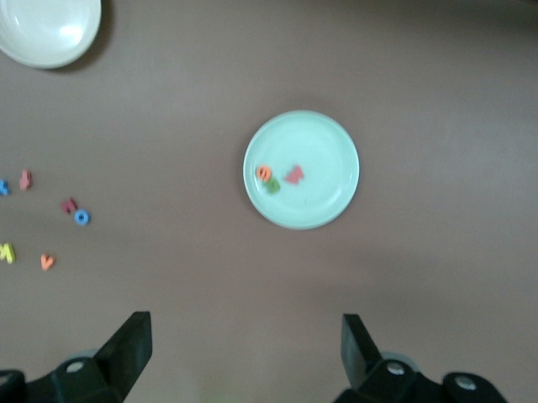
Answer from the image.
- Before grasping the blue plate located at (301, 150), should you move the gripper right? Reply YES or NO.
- YES
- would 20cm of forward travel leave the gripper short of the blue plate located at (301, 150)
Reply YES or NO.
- YES
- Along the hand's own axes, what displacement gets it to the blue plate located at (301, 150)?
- 6.8cm to the right, 10.3cm up, 42.3cm forward
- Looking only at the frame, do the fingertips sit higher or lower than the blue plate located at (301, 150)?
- lower
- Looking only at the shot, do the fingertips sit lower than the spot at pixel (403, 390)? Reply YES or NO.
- NO
